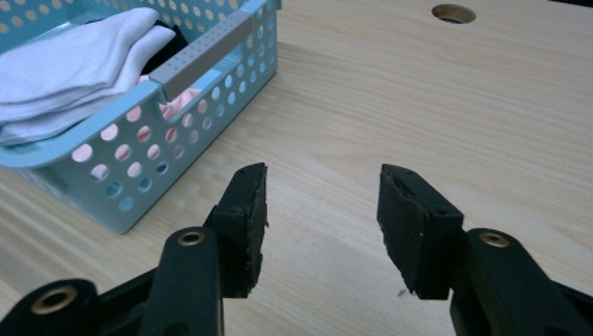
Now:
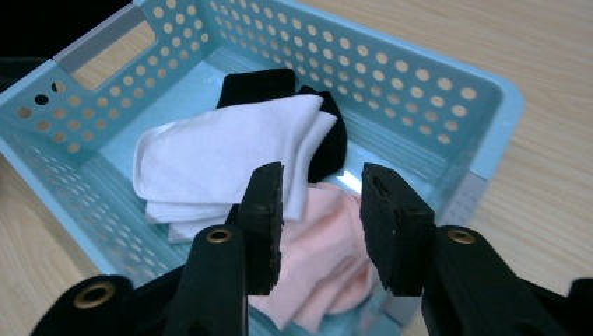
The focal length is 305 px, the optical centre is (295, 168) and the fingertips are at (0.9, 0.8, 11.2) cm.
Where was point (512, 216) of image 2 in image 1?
[323, 97]
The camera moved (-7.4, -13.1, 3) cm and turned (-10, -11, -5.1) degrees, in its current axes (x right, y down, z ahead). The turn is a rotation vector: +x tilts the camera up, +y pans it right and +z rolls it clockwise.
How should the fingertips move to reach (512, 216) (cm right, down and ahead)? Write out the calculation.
Same point in image 1: (323, 97)
Lens distortion: small
Without the rotation = (323, 97) rotated by (10, 11, 5.1) degrees = (397, 39)
Shift in y = 39 - 216 = -177 px
Pixels from centre = 39 - 168 = -129 px
Depth = (focal length · move down - pixels from centre · move ahead) / shift = (305 · (-13.1) - (-129) · 3) / (-177) = (-3995.5 - (-387)) / (-177) = -3608.5 / (-177) = 20.4 cm
Right of the camera ≈ 14.7 cm
Down from the camera ≈ 3.2 cm
Offset = (right, down, depth) - fingertips = (14.7, 3.2, 20.4) - (0.9, 0.8, 11.2) = (13.8, 2.4, 9.2) cm
Between the fingers? no
